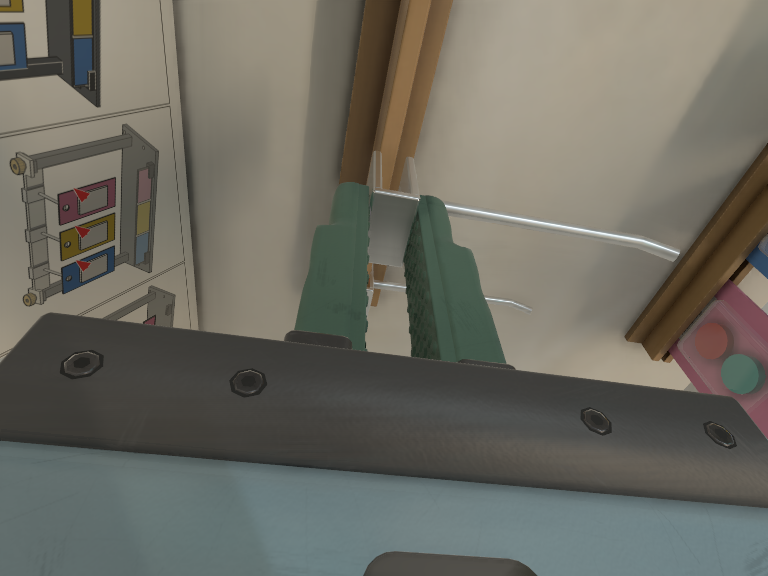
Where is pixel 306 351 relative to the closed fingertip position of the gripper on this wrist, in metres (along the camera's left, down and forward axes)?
(0.012, 0.034, -0.085)

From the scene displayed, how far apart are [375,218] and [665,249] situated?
0.111 metres

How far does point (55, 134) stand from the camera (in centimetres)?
18.9

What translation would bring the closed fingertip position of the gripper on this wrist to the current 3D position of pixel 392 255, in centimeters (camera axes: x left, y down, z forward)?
(-0.2, 1.4, -0.7)

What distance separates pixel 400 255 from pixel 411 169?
0.029m

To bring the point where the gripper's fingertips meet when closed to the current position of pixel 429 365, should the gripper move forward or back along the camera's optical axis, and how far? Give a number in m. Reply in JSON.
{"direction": "back", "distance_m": 0.083}

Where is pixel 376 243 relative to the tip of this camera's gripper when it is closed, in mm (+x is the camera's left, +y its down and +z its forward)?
(3, 10, -10)

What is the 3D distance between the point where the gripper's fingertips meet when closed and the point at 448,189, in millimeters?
134

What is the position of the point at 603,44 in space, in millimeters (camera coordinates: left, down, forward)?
(-111, -124, 226)

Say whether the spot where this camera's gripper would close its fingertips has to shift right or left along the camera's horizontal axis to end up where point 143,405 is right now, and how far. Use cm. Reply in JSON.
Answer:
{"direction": "left", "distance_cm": 3.0}

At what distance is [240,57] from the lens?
228 millimetres

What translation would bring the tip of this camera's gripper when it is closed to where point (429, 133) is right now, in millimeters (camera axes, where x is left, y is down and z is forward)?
(-25, -63, 102)

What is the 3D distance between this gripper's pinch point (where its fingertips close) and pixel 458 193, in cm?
13.7

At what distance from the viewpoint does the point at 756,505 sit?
0.061m

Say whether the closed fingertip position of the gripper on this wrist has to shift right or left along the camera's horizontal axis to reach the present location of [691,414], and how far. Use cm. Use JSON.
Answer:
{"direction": "right", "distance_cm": 4.8}

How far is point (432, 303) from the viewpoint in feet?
0.335

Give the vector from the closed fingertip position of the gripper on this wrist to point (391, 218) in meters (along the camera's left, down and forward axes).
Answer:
(-0.001, 0.003, -0.015)

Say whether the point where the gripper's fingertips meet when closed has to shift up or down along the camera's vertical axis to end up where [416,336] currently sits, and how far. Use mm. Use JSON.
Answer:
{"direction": "down", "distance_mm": 37}

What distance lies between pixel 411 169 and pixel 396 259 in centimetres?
3.1

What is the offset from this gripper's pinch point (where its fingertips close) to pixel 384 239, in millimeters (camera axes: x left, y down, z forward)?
(1, 9, -11)
